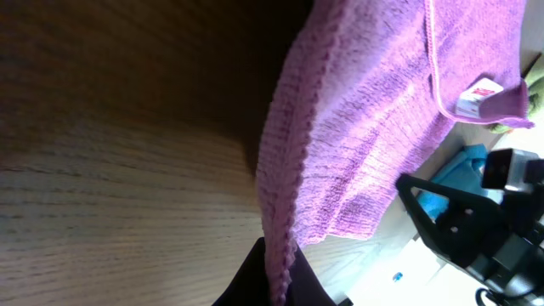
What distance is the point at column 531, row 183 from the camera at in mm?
243
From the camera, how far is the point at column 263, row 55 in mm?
94
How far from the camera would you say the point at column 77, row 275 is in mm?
96
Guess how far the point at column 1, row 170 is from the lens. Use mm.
64
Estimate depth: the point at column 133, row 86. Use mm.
73
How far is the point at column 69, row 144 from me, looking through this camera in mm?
70
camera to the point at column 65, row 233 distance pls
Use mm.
84
